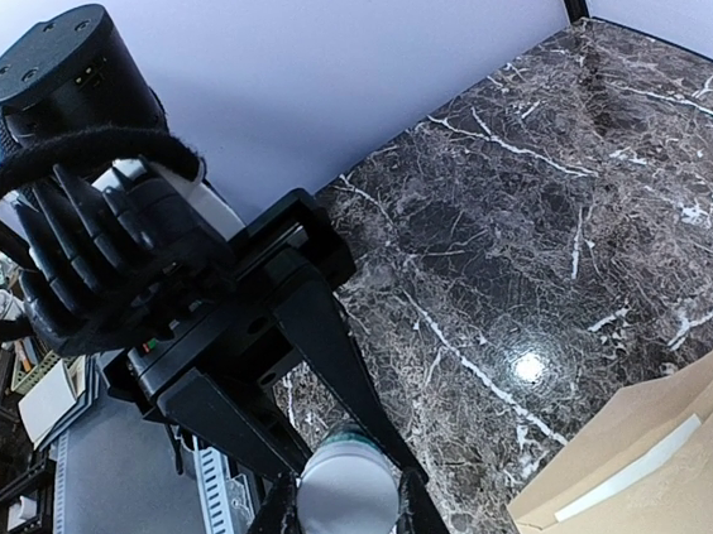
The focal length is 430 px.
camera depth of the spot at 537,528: 25.6 cm.
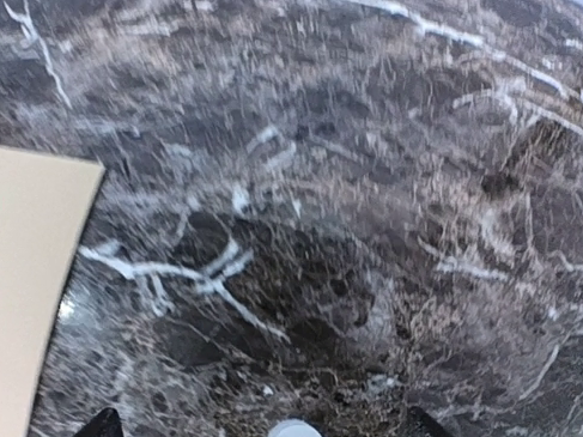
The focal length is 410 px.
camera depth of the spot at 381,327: 19.9 cm.
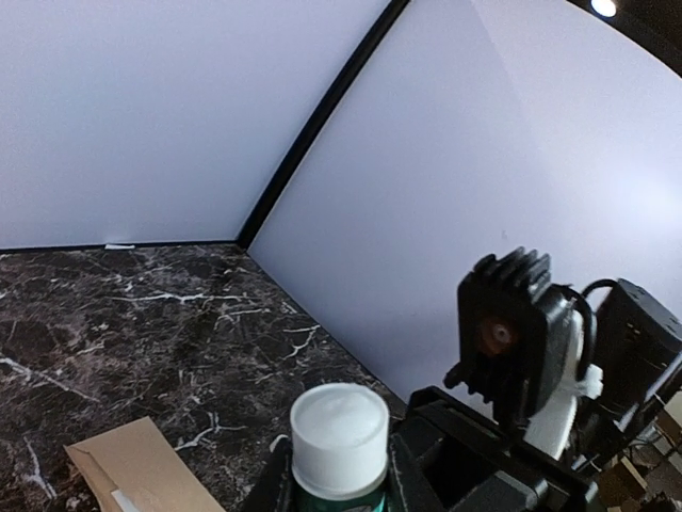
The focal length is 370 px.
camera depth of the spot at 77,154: 44.6 cm.
